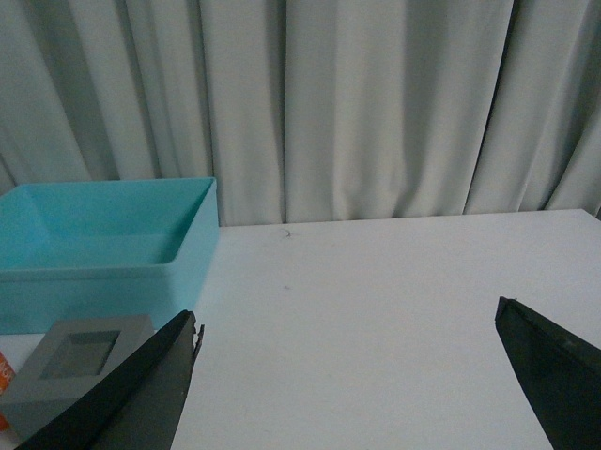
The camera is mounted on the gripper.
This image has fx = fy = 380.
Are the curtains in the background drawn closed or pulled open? The curtains are drawn closed.
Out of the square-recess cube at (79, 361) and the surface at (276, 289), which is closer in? square-recess cube at (79, 361)
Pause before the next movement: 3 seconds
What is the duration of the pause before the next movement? The pause before the next movement is 3 seconds.
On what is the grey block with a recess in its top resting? The grey block is resting on a white tabletop.
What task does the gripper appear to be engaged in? Apparently picking up or sorting objects
